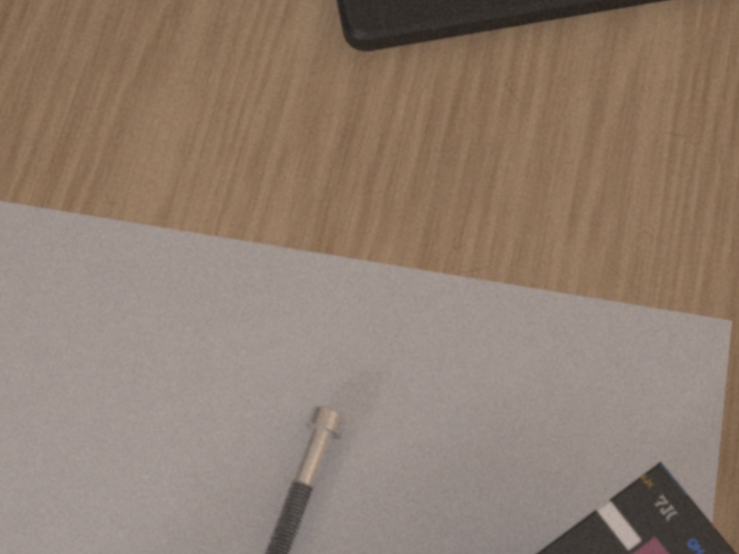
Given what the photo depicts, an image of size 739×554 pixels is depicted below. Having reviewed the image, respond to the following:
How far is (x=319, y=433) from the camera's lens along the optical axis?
443 mm

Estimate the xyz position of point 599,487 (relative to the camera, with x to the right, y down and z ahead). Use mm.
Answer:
(74, 68, 444)

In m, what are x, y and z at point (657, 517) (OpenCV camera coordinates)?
(0.071, 0.059, 0.339)

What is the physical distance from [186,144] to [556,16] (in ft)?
0.469

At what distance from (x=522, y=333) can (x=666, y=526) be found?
0.443ft

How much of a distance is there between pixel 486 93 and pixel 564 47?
0.034 m

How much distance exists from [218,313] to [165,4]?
12.7cm

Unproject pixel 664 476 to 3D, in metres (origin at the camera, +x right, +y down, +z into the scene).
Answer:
(0.073, 0.049, 0.343)

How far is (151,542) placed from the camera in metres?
0.442

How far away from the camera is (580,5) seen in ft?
1.649

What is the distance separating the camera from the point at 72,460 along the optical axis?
1.485 feet

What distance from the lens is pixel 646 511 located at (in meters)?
0.340

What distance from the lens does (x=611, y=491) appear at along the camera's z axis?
1.454 ft

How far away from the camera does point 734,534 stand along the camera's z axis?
43.7cm

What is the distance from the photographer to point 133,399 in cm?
46.0

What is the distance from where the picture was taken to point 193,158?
19.44 inches
